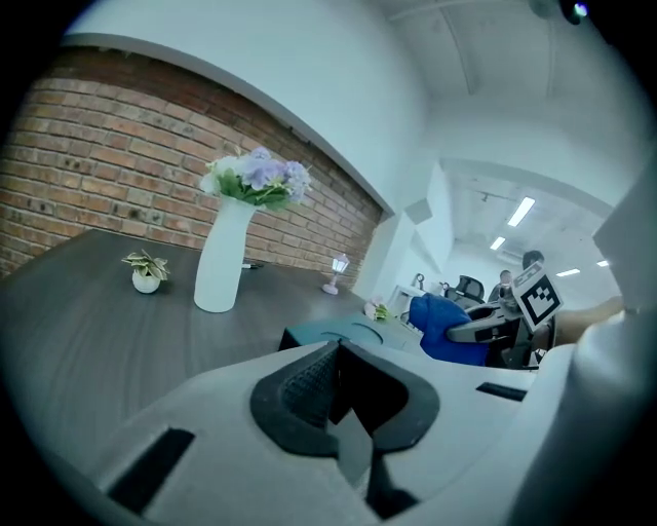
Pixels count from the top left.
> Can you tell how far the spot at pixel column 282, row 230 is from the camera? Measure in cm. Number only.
78.6
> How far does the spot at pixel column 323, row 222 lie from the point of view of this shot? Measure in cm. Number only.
95.2
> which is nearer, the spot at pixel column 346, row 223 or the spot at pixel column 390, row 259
spot at pixel column 346, row 223
